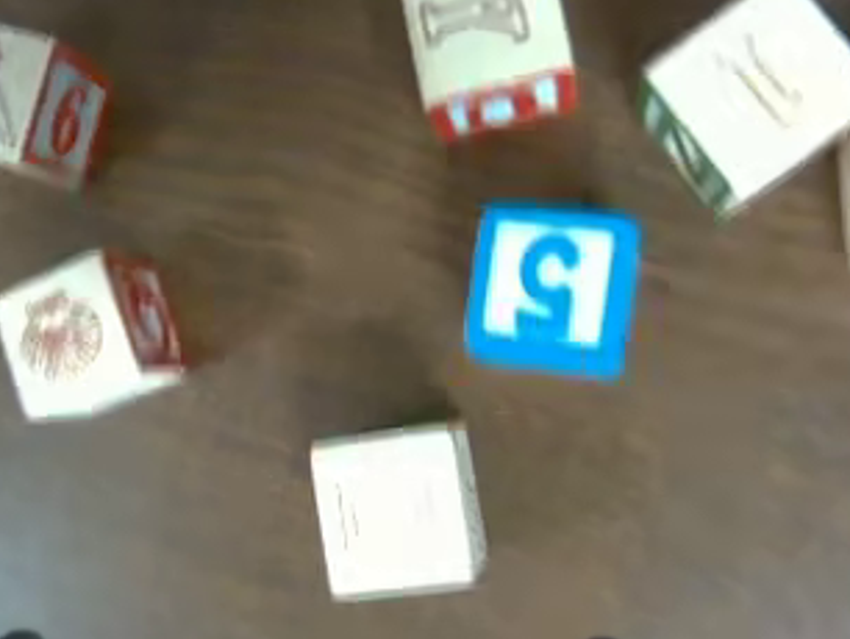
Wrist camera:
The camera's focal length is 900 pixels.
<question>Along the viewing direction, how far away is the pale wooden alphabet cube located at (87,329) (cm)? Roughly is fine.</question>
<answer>About 20cm from the camera.</answer>
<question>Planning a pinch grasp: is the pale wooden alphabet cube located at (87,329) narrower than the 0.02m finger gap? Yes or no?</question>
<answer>no</answer>
